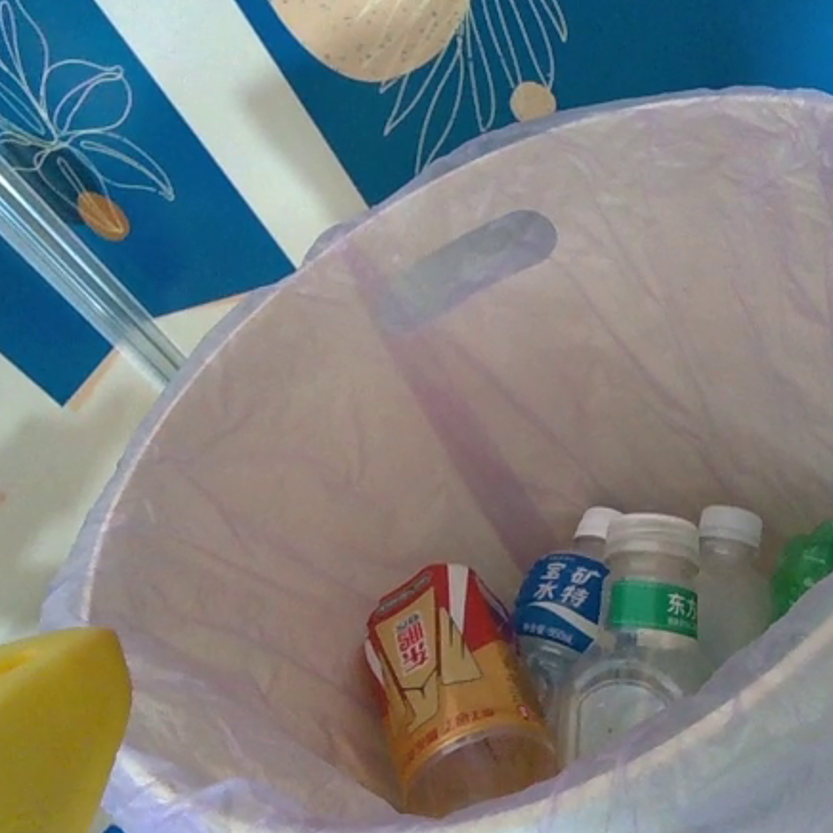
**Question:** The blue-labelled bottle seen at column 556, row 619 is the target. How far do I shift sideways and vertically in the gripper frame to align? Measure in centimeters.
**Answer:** 2.9 centimeters to the right, 17.3 centimeters down

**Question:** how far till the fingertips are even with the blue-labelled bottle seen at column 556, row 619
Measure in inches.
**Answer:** about 7.7 inches

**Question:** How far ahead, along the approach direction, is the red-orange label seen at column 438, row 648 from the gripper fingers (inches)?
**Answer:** about 5.7 inches

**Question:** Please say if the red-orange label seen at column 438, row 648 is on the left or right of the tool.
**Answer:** left

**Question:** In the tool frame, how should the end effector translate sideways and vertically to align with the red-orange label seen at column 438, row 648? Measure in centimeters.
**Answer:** 2.2 centimeters to the left, 14.2 centimeters down

